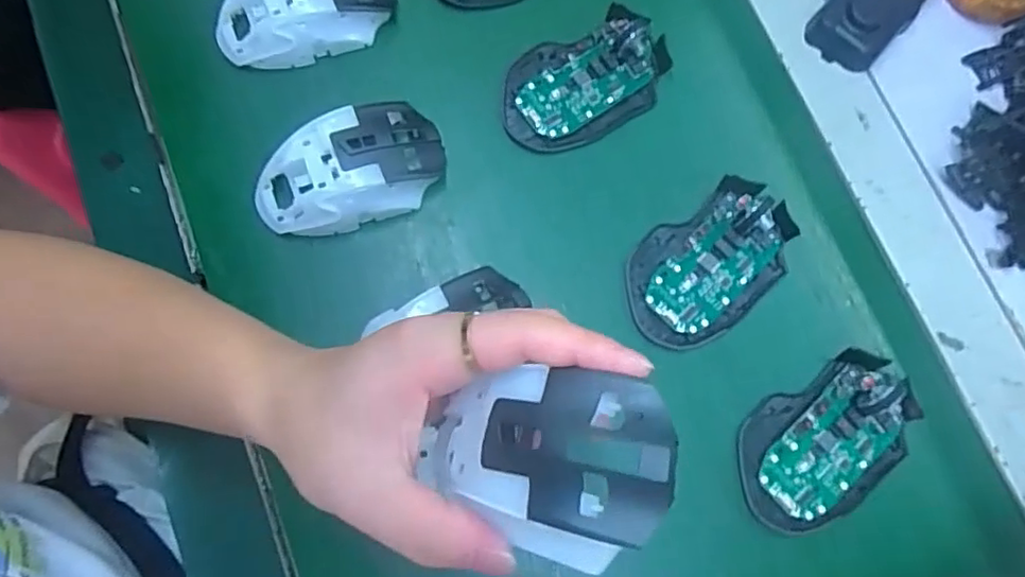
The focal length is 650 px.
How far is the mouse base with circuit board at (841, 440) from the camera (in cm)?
37.6
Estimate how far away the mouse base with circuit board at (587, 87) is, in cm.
42.6
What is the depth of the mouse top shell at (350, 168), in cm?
40.2
